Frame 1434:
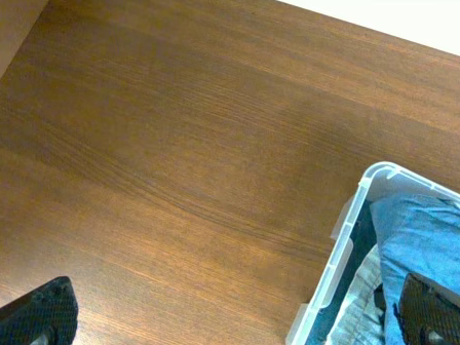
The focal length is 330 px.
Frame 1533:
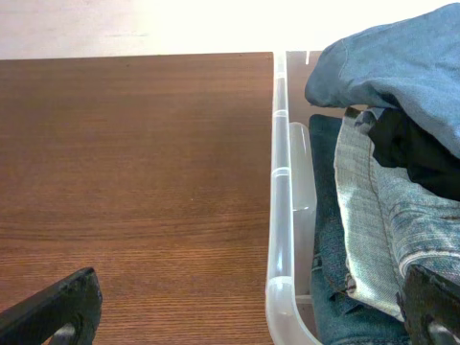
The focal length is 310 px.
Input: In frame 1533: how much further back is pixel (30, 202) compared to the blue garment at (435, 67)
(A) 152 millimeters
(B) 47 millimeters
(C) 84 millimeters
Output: (A)
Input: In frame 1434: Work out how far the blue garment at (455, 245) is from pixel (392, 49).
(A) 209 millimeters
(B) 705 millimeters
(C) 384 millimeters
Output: (C)
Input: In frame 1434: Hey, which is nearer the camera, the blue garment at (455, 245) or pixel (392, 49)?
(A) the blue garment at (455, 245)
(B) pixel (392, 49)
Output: (A)
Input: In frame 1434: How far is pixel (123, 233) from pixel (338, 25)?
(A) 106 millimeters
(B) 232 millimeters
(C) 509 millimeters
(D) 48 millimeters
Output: (C)
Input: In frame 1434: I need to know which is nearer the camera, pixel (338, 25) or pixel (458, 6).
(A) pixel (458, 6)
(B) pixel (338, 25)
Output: (A)
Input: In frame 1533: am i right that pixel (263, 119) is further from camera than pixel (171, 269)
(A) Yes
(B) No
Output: (A)
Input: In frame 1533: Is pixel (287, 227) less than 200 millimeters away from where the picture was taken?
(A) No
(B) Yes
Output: (B)
